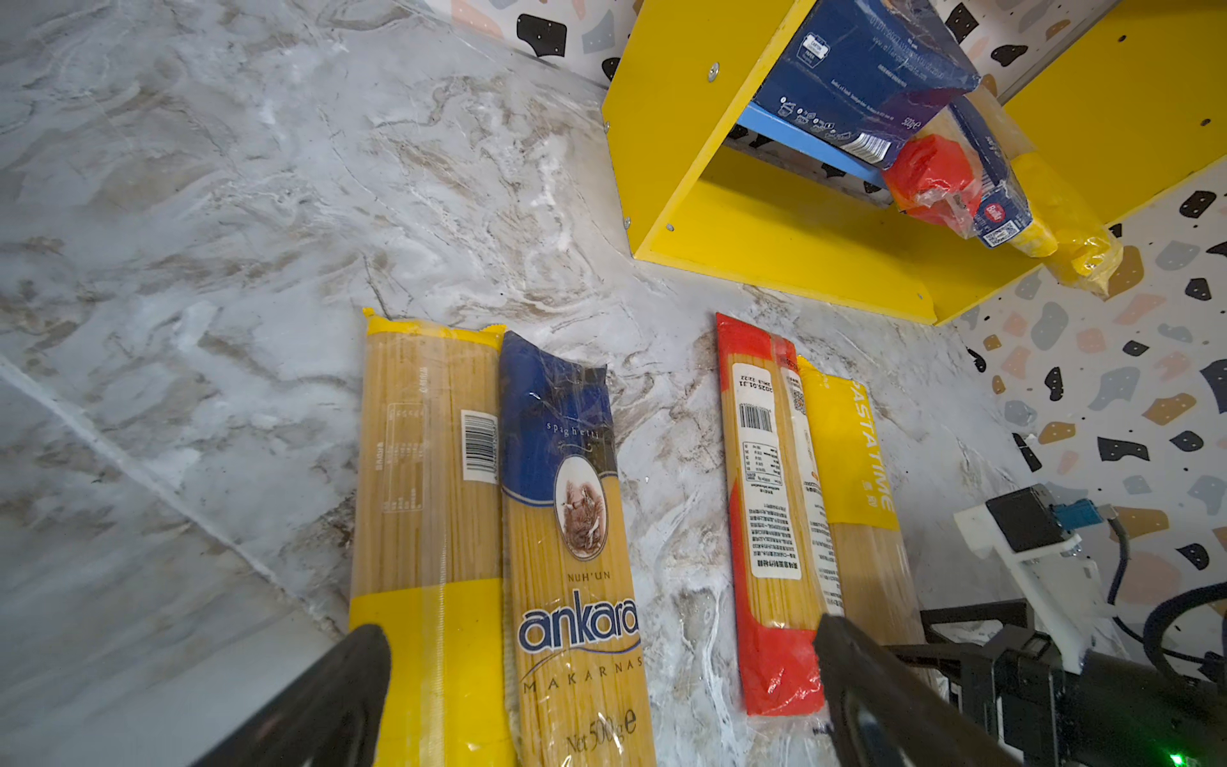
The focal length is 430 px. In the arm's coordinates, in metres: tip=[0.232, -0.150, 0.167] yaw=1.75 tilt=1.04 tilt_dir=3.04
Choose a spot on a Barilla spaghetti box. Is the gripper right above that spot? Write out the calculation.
Barilla spaghetti box: at (871, 68)
Where the gripper would land: (479, 661)
Gap right in the picture ≈ 0.166 m
Gap up in the picture ≈ 0.298 m
Picture right, in the arm's axes = (cos(yaw), sin(yaw)) = (cos(1.75), sin(1.75)) = (-0.178, 0.984)
Picture up, in the arm's axes = (-sin(yaw), cos(yaw)) = (-0.984, -0.178)
Move = gap right * picture right + gap up * picture up = 0.166 * (-0.178, 0.984) + 0.298 * (-0.984, -0.178) = (-0.323, 0.110) m
Target = tip + move = (0.232, -0.150) + (-0.323, 0.110) = (-0.091, -0.040) m
Length of the move = sqrt((-0.323)^2 + 0.110^2) = 0.341 m
Lined up (within 0.02 m)? 0.341 >= 0.02, so no
